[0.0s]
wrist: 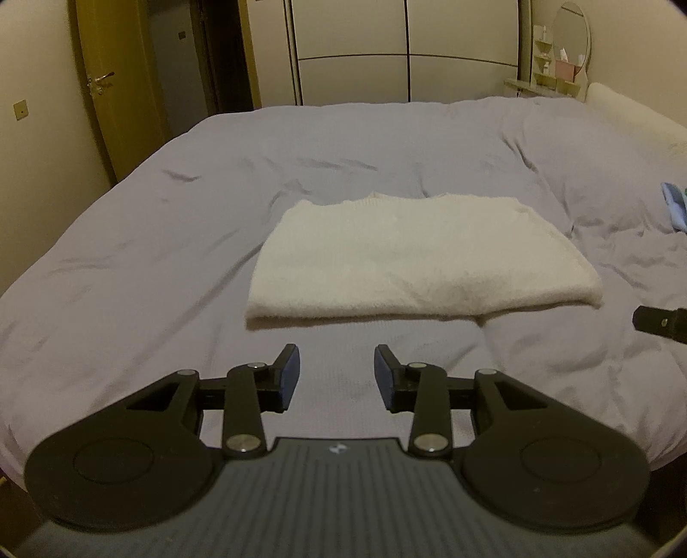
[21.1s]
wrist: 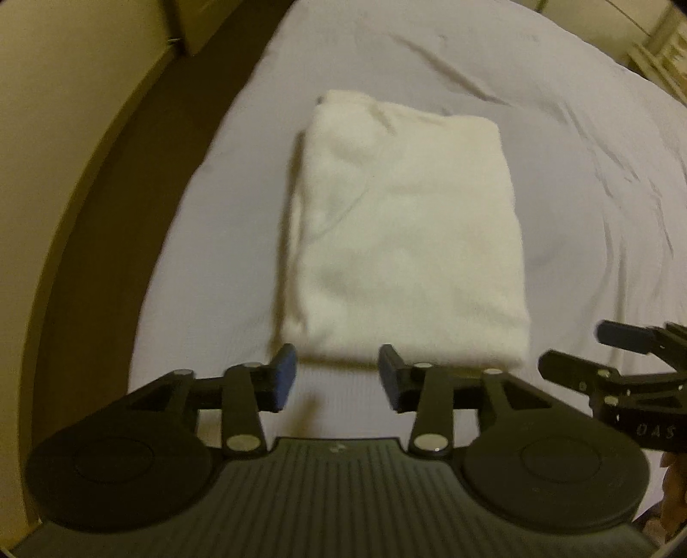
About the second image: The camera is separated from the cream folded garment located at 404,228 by 0.28 m.
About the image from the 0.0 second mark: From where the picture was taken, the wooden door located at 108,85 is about 1.22 m away.
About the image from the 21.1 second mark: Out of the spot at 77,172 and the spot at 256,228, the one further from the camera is the spot at 77,172.
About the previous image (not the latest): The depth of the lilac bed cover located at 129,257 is 0.49 m.
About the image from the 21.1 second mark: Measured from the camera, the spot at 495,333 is 0.26 m away.
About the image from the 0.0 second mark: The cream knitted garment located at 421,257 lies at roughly 0.39 m from the camera.
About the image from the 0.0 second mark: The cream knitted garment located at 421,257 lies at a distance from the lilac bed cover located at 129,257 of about 0.49 m.
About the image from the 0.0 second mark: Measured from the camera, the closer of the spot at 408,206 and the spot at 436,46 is the spot at 408,206.
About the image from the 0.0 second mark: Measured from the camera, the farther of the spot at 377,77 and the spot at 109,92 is the spot at 377,77.
